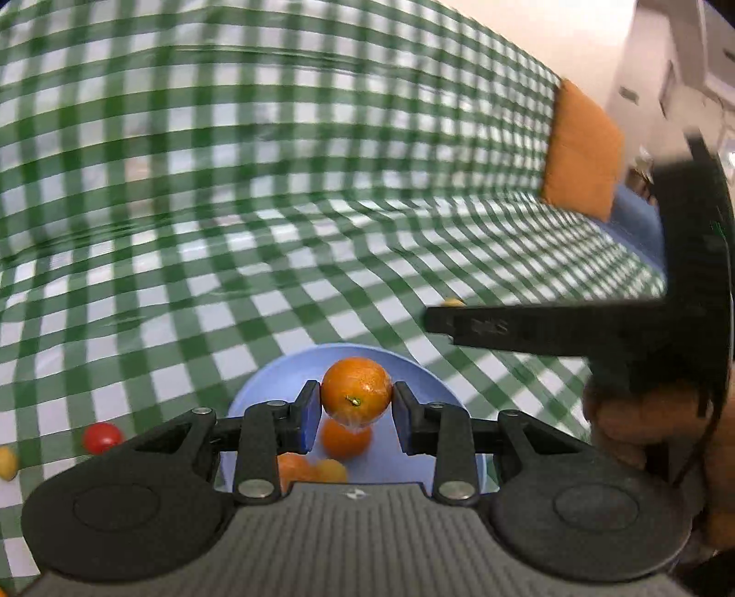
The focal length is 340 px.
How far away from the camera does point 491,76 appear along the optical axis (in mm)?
614

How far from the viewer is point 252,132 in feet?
1.383

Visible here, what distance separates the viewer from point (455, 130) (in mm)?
620

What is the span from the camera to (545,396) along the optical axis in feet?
1.114

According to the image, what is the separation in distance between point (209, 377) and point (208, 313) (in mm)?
77

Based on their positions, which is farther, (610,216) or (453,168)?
(610,216)

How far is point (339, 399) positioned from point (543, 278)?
1.808ft

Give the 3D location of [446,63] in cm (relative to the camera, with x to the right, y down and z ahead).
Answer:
(17.2, -48.0, 53.2)

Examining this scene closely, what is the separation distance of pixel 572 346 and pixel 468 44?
733 millimetres

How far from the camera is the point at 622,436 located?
0.108 meters

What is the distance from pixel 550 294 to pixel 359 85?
473mm

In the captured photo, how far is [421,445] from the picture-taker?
96 mm

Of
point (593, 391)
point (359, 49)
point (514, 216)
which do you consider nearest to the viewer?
point (593, 391)

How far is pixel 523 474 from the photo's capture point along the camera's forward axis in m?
0.060

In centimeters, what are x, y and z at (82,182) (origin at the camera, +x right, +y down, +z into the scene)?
(-35.2, -15.8, 30.4)

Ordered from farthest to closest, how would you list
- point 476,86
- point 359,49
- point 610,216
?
point 610,216, point 476,86, point 359,49

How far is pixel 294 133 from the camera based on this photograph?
0.458 meters

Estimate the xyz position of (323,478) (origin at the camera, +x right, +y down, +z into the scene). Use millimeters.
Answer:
(-25, 119, 212)

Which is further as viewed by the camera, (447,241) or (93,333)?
(447,241)

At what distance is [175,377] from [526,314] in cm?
27.3

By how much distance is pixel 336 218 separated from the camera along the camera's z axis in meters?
0.504

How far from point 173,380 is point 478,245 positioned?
52.3 cm

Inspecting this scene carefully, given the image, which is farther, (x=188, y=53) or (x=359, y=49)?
(x=359, y=49)
